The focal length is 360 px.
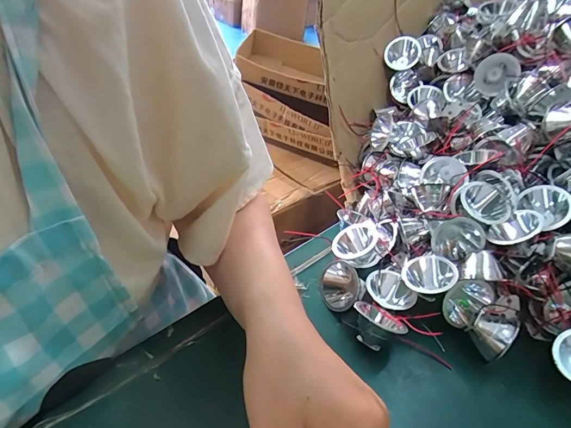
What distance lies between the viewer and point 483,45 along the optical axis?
1.295 feet

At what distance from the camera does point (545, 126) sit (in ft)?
1.175

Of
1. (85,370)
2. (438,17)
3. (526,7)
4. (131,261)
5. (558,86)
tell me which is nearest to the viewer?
(131,261)

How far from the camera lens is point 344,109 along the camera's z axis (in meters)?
0.419

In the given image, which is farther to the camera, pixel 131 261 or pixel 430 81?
pixel 430 81

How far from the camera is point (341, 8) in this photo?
39.4 cm

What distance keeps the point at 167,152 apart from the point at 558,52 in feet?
1.248

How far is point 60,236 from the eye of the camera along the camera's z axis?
17.6 centimetres

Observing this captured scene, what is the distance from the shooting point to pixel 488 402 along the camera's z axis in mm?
275

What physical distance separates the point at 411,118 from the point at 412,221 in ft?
0.512

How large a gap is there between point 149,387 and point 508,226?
315mm

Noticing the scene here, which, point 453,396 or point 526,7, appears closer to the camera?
point 453,396

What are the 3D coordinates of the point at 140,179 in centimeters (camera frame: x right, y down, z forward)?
(-7.5, -1.8, 18.6)

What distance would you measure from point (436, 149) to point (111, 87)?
35.6 cm

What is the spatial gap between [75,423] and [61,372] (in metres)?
0.052

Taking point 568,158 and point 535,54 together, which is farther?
point 535,54

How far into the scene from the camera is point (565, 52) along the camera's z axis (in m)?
0.347

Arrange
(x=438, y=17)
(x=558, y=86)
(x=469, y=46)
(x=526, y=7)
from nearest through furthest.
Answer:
(x=558, y=86) → (x=526, y=7) → (x=469, y=46) → (x=438, y=17)

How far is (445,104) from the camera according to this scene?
1.365ft

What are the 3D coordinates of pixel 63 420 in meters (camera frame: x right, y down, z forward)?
(-0.144, 0.134, 0.234)

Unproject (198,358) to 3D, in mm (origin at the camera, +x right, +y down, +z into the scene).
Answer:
(-66, 110, 275)

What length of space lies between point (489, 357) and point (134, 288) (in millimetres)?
267

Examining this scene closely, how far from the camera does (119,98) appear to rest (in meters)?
0.165
